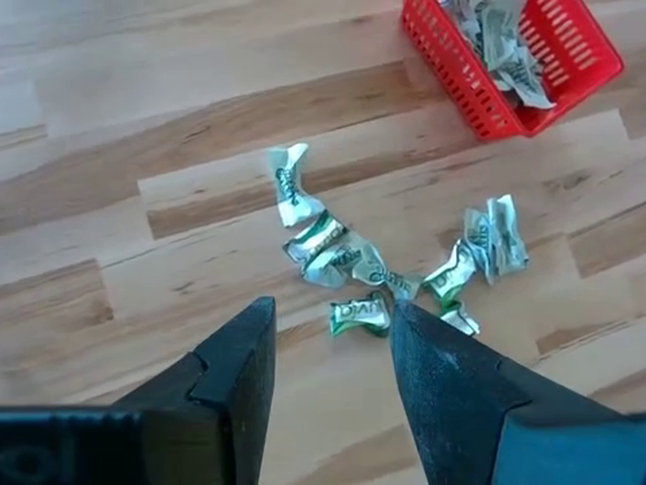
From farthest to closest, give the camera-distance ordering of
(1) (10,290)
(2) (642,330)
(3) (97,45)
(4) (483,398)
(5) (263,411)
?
1. (2) (642,330)
2. (3) (97,45)
3. (1) (10,290)
4. (5) (263,411)
5. (4) (483,398)

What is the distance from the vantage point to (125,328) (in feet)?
0.935

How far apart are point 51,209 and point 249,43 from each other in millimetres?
189

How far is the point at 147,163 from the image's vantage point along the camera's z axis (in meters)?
0.303

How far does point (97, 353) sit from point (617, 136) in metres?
0.471

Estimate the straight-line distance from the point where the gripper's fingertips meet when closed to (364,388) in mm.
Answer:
229

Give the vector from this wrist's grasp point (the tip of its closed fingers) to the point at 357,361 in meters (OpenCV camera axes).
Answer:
(0.021, 0.067, 0.212)

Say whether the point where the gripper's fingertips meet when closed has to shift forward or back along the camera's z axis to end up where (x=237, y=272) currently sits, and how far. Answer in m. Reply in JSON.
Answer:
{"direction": "forward", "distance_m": 0.199}

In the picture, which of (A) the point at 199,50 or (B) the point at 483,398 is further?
(A) the point at 199,50

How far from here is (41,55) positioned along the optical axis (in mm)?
294

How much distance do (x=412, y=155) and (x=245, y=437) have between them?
1.035 feet

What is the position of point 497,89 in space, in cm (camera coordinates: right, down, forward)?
(12.3, -10.9, 31.6)

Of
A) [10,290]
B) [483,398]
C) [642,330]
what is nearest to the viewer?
[483,398]

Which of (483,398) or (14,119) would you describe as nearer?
(483,398)

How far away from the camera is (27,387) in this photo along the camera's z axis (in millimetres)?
265

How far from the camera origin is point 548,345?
0.365 meters

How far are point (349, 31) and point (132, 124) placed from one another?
0.188 m

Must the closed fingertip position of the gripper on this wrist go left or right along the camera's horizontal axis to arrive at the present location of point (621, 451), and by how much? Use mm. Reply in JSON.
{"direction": "right", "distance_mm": 24}

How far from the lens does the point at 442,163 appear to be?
14.27 inches

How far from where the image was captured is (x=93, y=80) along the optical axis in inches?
11.86

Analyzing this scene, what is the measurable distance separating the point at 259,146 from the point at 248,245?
0.076m

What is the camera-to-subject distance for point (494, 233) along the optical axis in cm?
35.8

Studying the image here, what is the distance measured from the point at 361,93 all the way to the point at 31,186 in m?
0.251

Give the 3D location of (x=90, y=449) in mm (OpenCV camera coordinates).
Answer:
(-19, 17, 34)

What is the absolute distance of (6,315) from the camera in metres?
0.268

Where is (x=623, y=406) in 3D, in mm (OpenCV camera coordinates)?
(252, 138, 376)

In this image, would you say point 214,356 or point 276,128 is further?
point 276,128
